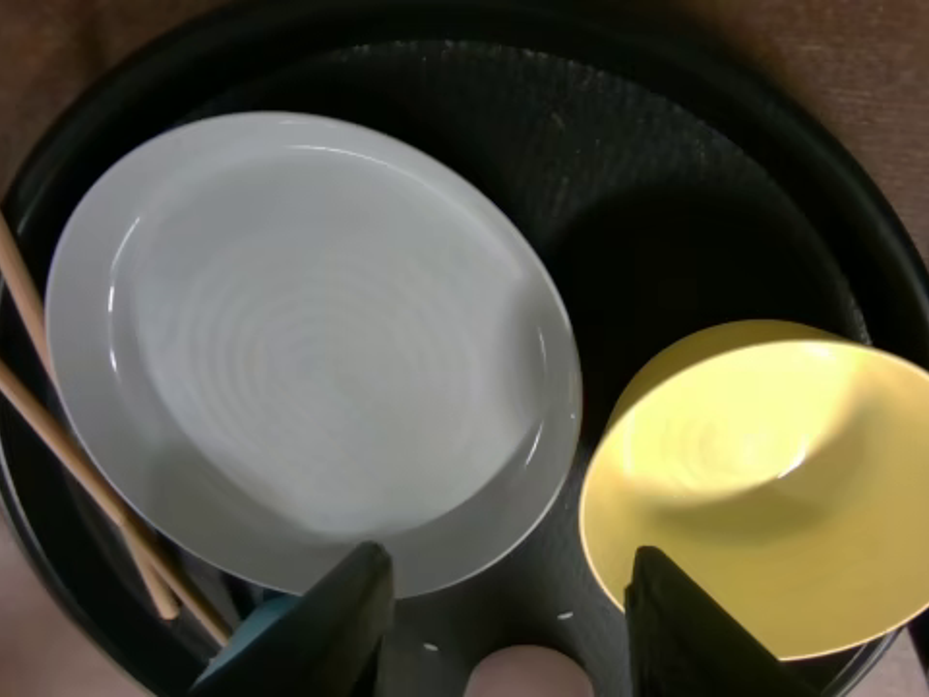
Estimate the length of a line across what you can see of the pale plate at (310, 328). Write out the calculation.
Physical span ≈ 18.8 cm
Edge pixels: (51, 344), (577, 363)
Apparent span = √((577 - 51)² + (363 - 344)²) = 526 px
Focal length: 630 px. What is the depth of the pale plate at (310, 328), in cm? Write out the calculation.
Depth = focal length · physical span / apparent span = 630 · 18.8 / 526 = 22.5 cm
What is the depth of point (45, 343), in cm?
22.4
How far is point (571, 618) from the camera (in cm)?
27.7
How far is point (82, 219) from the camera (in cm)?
20.1
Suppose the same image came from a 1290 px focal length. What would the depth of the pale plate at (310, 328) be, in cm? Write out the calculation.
Depth = focal length · physical span / apparent span = 1290 · 18.8 / 526 = 46.1 cm
